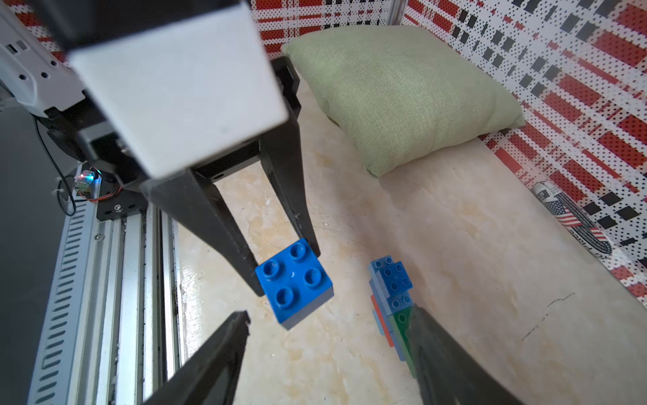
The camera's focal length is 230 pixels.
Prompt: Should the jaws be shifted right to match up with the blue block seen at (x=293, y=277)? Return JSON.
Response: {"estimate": false}

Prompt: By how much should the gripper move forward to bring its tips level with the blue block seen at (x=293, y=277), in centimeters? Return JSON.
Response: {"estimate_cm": 2.9}

